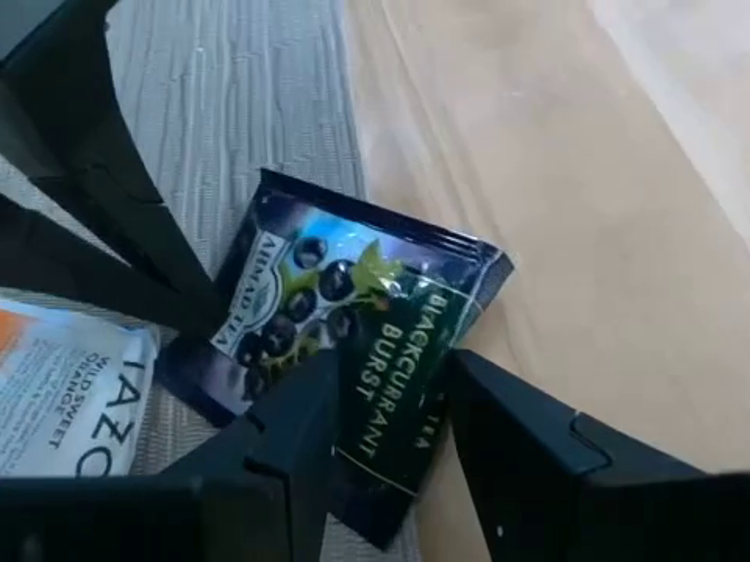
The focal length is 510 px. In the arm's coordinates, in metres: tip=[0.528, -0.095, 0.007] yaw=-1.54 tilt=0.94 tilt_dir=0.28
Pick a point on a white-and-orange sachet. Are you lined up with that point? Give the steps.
White-and-orange sachet: pixel (8, 397)
Where the gripper would land if lowered vertically: (402, 369)
Error right in the picture ≈ -0.115 m
Error up in the picture ≈ 0.006 m (as if seen from straight overhead; perspective puts the point's pixel below the landing spot)
Picture right, in the arm's axes = (cos(yaw), sin(yaw)) = (cos(-1.54), sin(-1.54)) = (0.031, -1.000)
Picture up, in the arm's axes = (-sin(yaw), cos(yaw)) = (1.000, 0.031)
Move = error right · picture right + error up · picture up = -0.115 · (0.031, -1.000) + 0.006 · (1.000, 0.031) = (0.002, 0.115) m
Goal = tip + move = (0.528, -0.095) + (0.002, 0.115) = (0.530, 0.020) m
Distance to move = √(0.002² + 0.115²) = 0.115 m
Lined up (within 0.02 m)? 0.115 ≥ 0.02, so no
